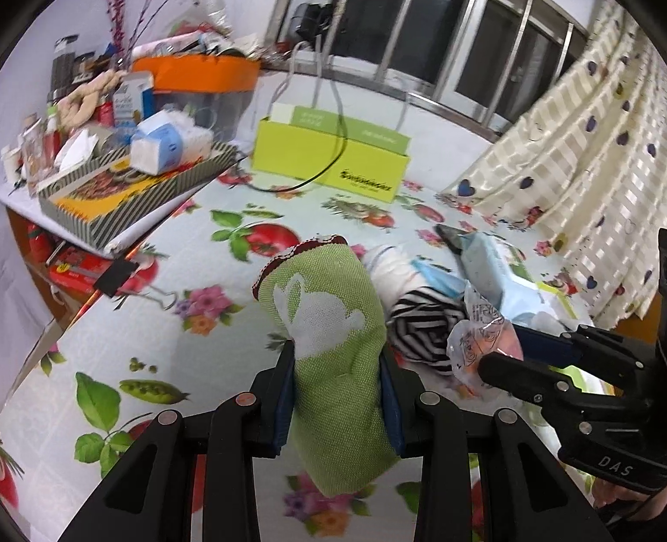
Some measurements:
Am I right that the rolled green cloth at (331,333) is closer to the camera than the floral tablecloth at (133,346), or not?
yes

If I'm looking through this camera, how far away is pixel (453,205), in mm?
612 mm

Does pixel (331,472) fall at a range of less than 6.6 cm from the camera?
no

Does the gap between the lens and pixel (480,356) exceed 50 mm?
yes

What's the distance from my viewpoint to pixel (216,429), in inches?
2.4 in

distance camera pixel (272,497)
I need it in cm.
11.3 cm

